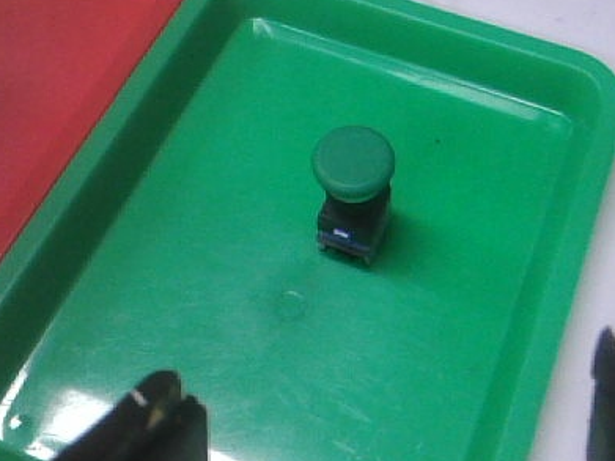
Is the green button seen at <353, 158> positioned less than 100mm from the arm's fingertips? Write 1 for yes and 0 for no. 0
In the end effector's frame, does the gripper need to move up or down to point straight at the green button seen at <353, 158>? down
